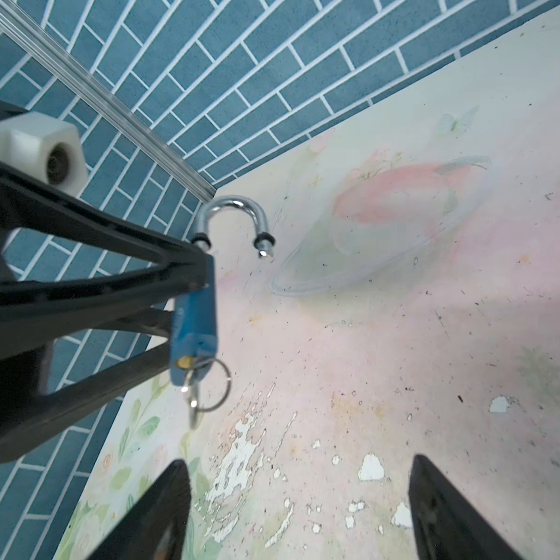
Prompt: Does the gripper move away from the key @ (198, 364) when it travels right?
Response: yes

Prompt: What camera-frame translation would place the key @ (198, 364) exactly where the blue lock @ (196, 320) is (left/right, up/down, forward/back)? [metres] Use signs: + is right and up and forward.
Response: [0.000, 0.015, -0.002]

